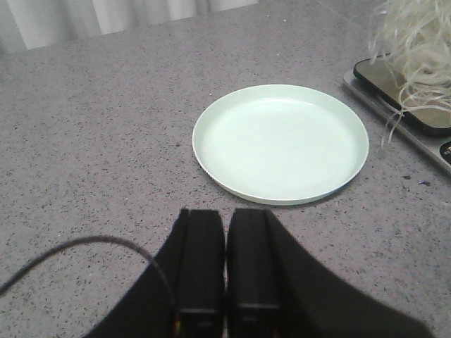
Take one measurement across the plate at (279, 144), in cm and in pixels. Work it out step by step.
Physical size ≈ 18.2 cm
Edges: (192, 145), (368, 145)
Size in the image = 368 - 192 = 176 px
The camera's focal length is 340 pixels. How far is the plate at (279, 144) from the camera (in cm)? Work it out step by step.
Distance = focal length * physical size / size in the image = 340 * 18.2 / 176 = 35.2 cm
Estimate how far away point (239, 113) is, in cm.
43.1
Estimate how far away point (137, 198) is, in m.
0.344
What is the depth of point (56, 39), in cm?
62.3
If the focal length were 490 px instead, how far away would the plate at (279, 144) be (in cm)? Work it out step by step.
Distance = focal length * physical size / size in the image = 490 * 18.2 / 176 = 50.7 cm
